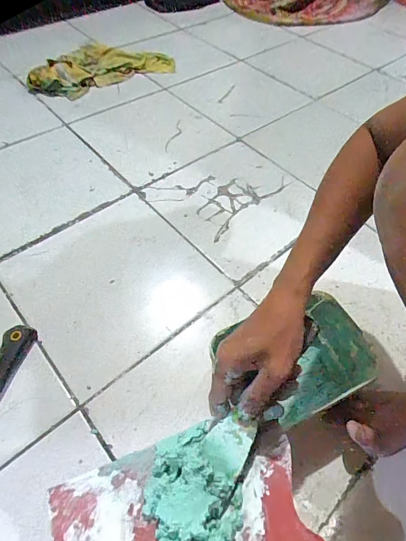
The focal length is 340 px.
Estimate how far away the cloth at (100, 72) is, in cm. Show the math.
Edges: (29, 92), (164, 54)
Physical size ≈ 37.9 cm
Size in the image = √((164 - 29)² + (92 - 54)²) = 140 px
Depth = focal length · physical size / size in the image = 340 · 37.9 / 140 = 92.0 cm
